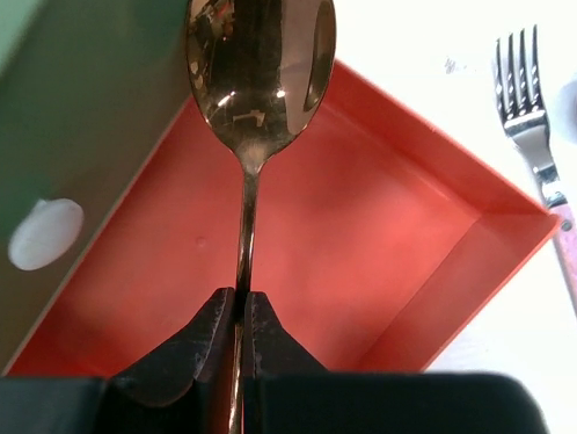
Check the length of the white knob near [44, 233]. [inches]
0.8 inches

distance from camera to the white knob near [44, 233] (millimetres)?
112 millimetres

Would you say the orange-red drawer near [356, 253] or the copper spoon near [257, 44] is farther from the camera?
The orange-red drawer

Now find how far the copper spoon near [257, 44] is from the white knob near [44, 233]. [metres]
0.070 metres

